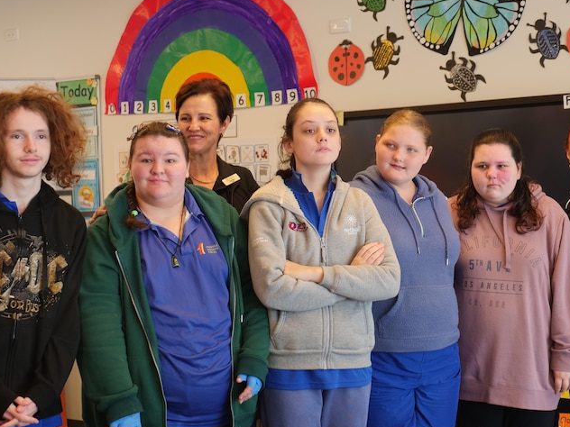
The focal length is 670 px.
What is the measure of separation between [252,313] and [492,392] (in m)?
0.85

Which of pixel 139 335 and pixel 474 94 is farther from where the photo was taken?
pixel 474 94

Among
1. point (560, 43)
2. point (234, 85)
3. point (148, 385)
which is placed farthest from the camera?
point (234, 85)

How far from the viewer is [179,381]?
70.5 inches

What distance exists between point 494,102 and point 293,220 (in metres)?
1.74

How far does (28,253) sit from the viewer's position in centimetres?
182

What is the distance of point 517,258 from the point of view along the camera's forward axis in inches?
86.0

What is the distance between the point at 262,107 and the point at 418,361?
218cm

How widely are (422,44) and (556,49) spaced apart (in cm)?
67

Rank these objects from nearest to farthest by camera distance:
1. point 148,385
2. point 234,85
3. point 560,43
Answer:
point 148,385 < point 560,43 < point 234,85

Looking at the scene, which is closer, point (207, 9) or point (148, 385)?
point (148, 385)

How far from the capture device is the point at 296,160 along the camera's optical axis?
6.95ft

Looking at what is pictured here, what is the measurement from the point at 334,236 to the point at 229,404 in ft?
1.87

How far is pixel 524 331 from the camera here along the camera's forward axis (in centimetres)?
214

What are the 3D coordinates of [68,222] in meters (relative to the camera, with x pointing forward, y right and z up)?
(1.88, -0.61, -0.02)

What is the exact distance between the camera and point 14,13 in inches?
177

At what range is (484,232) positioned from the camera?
2276mm

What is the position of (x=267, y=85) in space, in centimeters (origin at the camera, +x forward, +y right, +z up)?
(387, -10, 74)

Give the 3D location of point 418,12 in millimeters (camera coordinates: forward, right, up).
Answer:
(3487, 699, 1059)

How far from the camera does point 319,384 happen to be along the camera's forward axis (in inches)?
75.1

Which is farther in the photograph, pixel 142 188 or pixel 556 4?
pixel 556 4

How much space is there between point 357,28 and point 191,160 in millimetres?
1577

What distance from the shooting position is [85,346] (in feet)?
5.93
